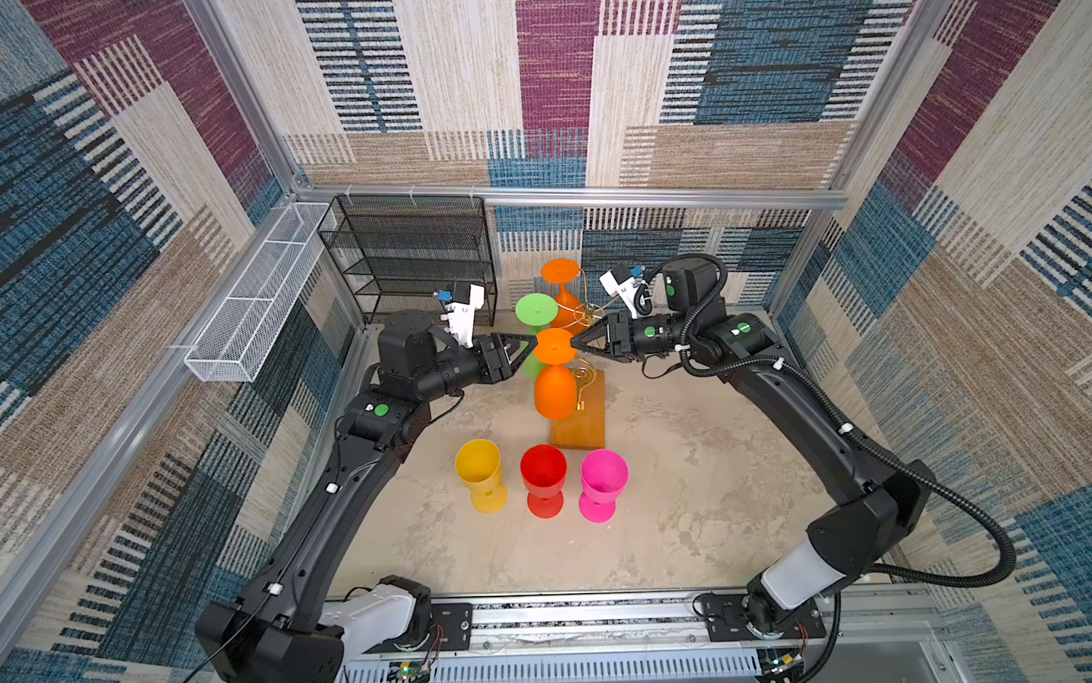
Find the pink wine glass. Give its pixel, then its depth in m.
(605, 473), 0.811 m
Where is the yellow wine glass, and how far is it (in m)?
(474, 464), 0.806 m
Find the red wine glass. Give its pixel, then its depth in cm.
(544, 478), 75.0 cm
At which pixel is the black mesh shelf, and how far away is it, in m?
(407, 251), 1.110 m
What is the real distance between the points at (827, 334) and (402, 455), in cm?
101.7
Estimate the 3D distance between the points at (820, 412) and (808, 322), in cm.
76.1
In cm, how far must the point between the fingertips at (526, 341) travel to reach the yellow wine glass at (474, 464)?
28.3
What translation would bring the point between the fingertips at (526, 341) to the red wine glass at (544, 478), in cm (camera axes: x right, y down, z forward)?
2.6, 23.6, 7.6
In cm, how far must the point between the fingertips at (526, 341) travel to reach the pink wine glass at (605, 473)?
31.4
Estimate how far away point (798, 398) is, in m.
0.484
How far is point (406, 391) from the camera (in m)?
0.525
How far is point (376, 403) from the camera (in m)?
0.502
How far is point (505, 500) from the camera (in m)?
0.897
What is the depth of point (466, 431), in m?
1.003
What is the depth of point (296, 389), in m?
0.965
